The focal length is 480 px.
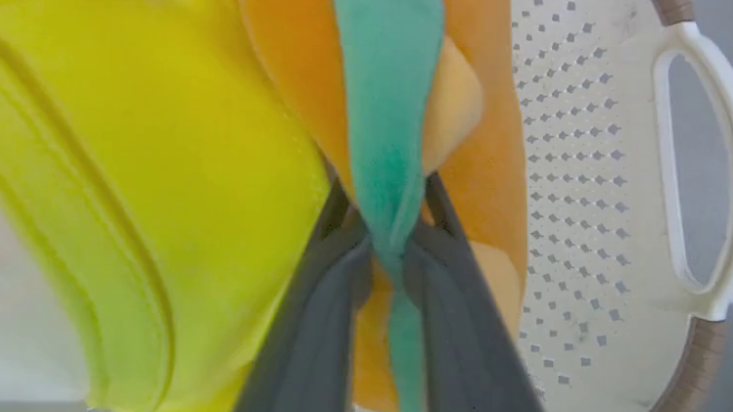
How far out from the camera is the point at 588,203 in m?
0.247

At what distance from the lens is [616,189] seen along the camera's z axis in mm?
225

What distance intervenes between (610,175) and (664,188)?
34mm

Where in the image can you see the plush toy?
[147, 120]

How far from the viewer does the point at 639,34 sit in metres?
0.189

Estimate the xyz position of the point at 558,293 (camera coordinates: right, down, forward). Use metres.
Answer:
(0.107, 0.049, 0.271)

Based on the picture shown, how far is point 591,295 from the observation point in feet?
0.797

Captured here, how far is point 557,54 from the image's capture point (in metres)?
0.242

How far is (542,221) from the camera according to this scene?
29.2cm

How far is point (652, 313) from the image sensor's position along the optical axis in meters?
0.201

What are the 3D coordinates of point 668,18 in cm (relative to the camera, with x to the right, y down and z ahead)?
(12.1, -7.4, 17.4)

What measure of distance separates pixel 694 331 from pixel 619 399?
41 millimetres

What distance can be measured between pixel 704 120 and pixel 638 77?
18.7cm

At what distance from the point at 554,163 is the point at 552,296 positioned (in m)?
0.075

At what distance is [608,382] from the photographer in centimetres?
20.8

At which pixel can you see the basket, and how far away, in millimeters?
(577, 138), 249 millimeters
